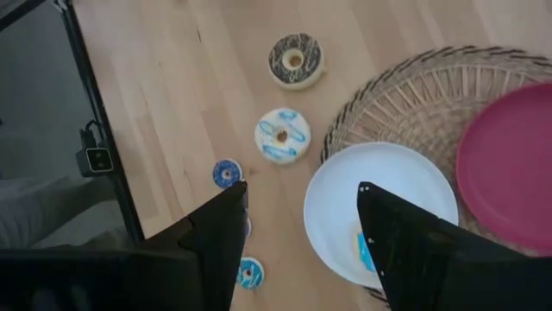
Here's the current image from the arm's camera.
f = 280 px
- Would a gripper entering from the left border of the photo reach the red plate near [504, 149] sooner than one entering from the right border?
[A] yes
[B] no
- [B]
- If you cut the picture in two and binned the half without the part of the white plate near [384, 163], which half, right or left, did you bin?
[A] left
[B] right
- [A]
